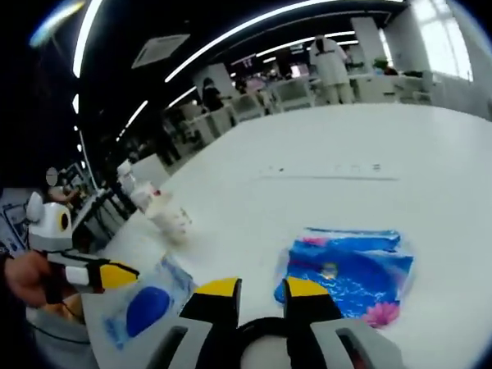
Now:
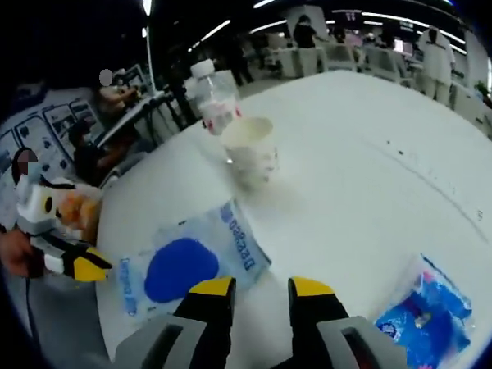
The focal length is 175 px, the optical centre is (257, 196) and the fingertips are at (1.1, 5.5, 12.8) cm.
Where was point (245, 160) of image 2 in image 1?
[163, 222]
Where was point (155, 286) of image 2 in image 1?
[133, 326]
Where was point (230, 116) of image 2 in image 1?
[150, 198]
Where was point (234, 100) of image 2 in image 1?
[150, 186]
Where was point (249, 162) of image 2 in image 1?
[166, 223]
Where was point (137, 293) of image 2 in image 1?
[123, 339]
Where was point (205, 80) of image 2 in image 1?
[128, 176]
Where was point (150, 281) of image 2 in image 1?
[129, 324]
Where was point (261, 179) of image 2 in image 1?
[180, 232]
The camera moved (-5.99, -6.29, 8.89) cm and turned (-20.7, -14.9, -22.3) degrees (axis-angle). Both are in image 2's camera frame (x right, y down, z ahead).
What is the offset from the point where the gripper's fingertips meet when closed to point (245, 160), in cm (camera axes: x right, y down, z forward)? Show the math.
Match in image 1: (163, 222)
Lens distortion: large, but it mostly cancels out here
With the camera's turn undone = (163, 222) rotated by (20.7, 14.9, 22.3) degrees = (222, 132)
Parallax in y = 132 - 160 = -28 px
Pixels from centre = 132 - 196 = -64 px
Depth = (focal length * move down - pixels from centre * move ahead) / parallax = (175 * (-6.29) - (-64) * 8.89) / (-28) = (-1100.75 - (-568.96)) / (-28) = -531.79 / (-28) = 19.0 cm
Right of the camera = (x - centre x) * depth / focal length = (245 - 257) * 19.0 / 175 = -1.3 cm
Down from the camera = (y - centre y) * depth / focal length = (160 - 196) * 19.0 / 175 = -3.9 cm
From the fingertips = (right, down, depth) - fingertips = (-1.3, -3.9, 19.0) - (1.1, 5.5, 12.8) = (-2.4, -9.4, 6.2) cm
Between the fingers? no
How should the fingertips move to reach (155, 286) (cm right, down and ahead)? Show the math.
Match in image 1: (133, 326)
Lens distortion: too large to triangulate
Estimated depth ~ 16.8 cm
Right of the camera ~ -12.6 cm
Down from the camera ~ 11.1 cm
From the fingertips = (right, down, depth) - fingertips = (-12.6, 11.1, 16.8) - (1.1, 5.5, 12.8) = (-13.7, 5.6, 4.0) cm
Between the fingers? no
